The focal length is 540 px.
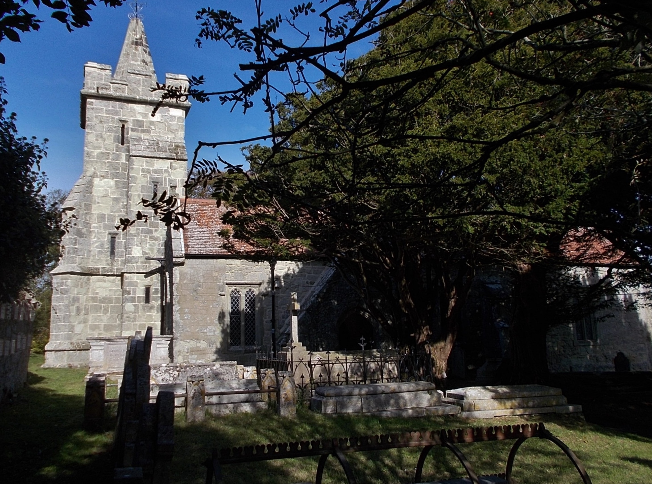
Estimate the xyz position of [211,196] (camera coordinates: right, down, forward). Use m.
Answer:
(-0.85, -0.34, 4.03)

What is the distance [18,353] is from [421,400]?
10590 millimetres

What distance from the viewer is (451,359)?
71.9 feet

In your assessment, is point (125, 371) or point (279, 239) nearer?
point (125, 371)

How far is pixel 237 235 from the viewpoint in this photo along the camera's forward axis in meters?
13.0

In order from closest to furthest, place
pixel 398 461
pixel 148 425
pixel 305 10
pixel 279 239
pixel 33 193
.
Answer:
1. pixel 305 10
2. pixel 148 425
3. pixel 398 461
4. pixel 33 193
5. pixel 279 239

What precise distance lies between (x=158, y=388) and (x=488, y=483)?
8.20 m

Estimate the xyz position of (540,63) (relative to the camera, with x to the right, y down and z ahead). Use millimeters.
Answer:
(2989, -2496, 7511)

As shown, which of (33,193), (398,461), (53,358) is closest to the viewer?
(398,461)

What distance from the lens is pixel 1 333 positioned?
11.4m

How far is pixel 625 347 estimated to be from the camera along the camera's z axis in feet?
81.7

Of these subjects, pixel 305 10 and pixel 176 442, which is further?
pixel 176 442

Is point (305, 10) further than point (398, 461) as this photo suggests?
No

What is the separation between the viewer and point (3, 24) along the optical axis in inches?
151

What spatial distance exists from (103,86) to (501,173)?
1903 cm

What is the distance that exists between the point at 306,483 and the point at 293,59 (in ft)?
12.1

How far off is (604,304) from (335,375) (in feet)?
29.2

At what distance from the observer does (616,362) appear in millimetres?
23458

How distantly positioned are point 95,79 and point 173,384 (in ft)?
56.9

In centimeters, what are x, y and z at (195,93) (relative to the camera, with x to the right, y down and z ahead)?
(-88, -99, 360)

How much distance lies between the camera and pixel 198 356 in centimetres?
1949

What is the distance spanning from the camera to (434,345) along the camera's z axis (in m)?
15.4

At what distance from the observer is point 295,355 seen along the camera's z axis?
14.2m
